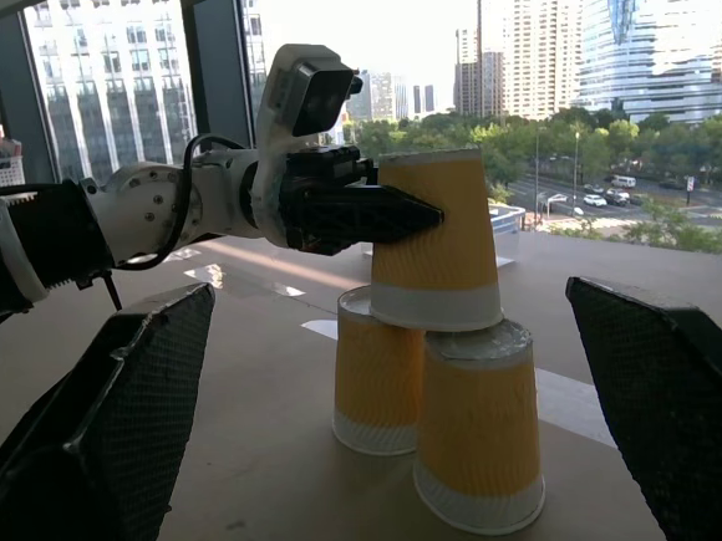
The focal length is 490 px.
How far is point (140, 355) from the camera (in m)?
0.069
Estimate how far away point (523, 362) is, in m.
0.225
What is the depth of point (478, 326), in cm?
24.3
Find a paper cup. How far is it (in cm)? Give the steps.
Pixel: (435, 279)
Edges: (424, 153), (438, 330)
Size in pixels = sqrt((438 - 424)**2 + (330 - 153)**2) = 178 px
Physical size ~ 8.8 cm
Depth = focal length * physical size / size in pixels = 490 * 8.8 / 178 = 24.2 cm
